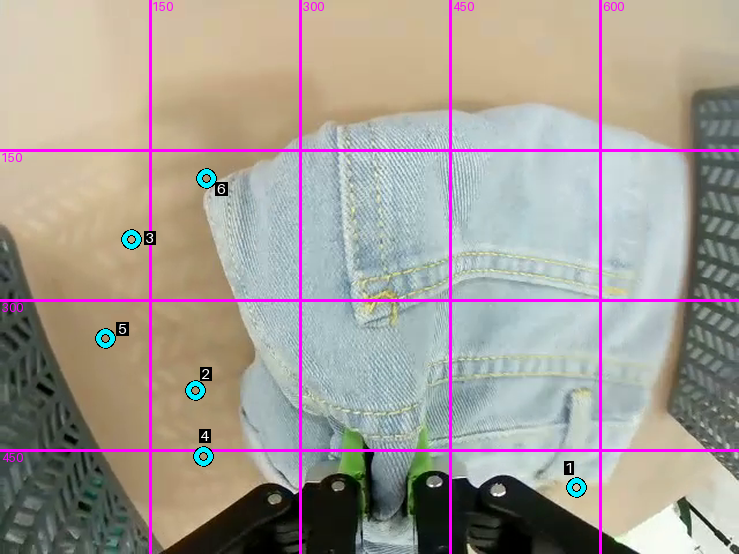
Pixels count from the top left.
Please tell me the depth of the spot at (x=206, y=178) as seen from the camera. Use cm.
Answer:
18.6 centimeters
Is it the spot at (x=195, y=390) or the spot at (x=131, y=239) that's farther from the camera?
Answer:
The spot at (x=195, y=390)
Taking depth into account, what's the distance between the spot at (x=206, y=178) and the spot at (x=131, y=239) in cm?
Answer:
5.1 centimeters
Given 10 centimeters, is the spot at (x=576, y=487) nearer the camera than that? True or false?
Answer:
False
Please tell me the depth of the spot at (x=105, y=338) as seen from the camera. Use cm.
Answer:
20.0 centimeters
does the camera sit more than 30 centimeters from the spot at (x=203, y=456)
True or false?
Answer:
False
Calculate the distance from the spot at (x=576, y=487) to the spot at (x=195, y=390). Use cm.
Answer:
31.1 centimeters
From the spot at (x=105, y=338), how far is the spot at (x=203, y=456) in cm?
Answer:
9.4 centimeters
